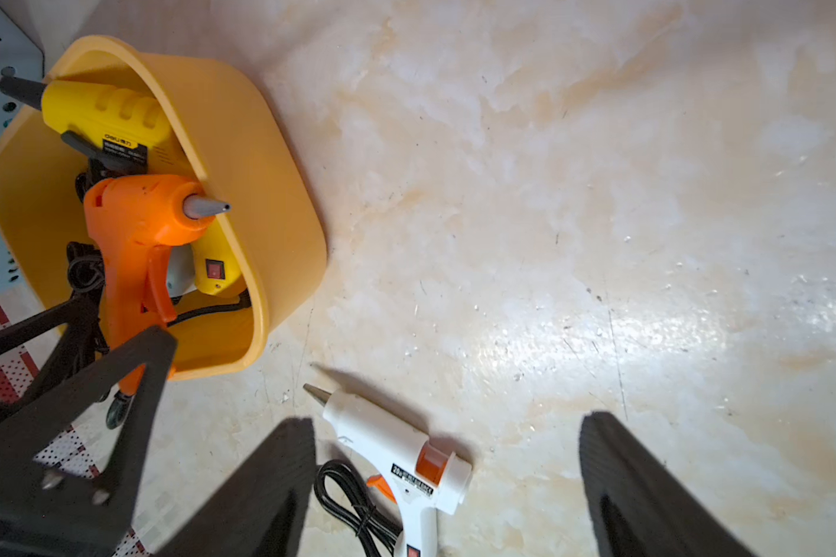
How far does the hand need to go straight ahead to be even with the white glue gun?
In the gripper's forward direction, the gap from the tips to the white glue gun measures 9.2 centimetres.
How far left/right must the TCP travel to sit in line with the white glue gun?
Laterally, the white glue gun lies away from the gripper tips by 1.1 centimetres to the left.
